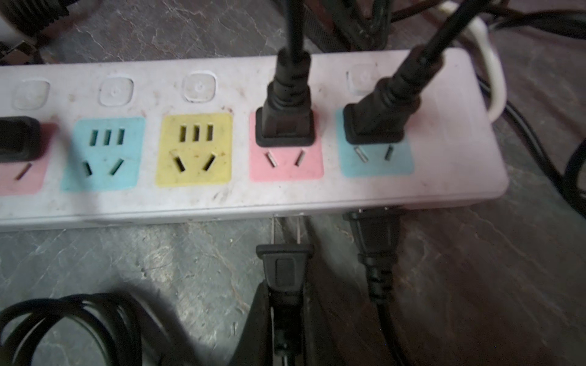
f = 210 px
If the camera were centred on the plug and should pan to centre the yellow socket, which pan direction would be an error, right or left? right
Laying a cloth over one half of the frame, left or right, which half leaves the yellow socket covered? left
